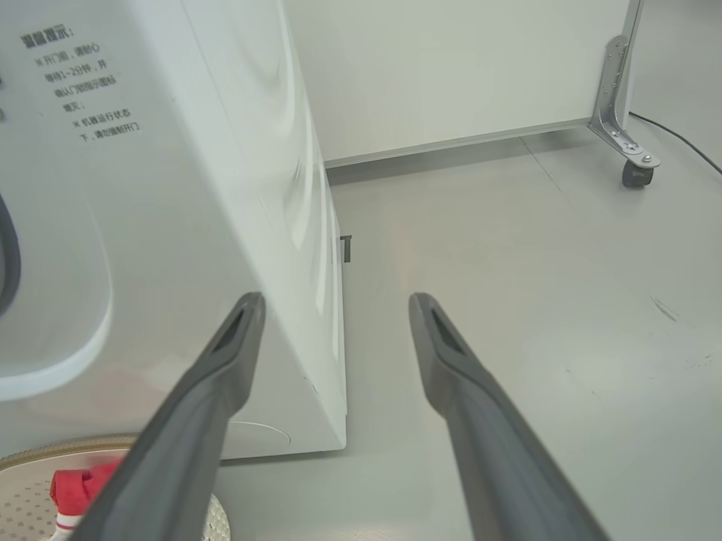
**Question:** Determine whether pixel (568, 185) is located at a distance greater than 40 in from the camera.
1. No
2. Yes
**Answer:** 1. No

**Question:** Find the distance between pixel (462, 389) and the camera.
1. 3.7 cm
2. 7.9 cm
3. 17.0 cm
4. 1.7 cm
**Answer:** 2. 7.9 cm

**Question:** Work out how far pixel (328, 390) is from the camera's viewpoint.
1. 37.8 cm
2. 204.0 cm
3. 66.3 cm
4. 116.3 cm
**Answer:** 1. 37.8 cm

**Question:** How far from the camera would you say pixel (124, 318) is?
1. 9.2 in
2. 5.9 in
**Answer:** 1. 9.2 in

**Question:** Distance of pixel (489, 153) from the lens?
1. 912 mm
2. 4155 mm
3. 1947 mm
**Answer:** 1. 912 mm

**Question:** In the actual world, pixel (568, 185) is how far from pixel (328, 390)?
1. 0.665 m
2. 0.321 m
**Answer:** 1. 0.665 m

